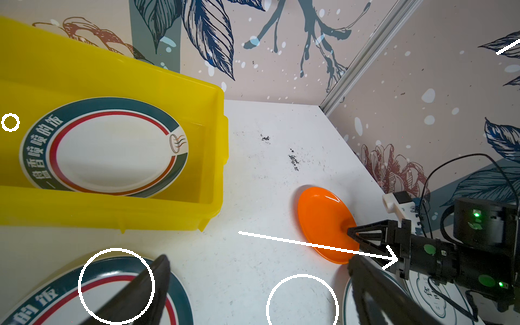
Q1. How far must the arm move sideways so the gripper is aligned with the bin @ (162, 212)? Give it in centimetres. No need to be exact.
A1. 10 left

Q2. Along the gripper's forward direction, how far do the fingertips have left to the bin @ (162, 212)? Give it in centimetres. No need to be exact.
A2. 9

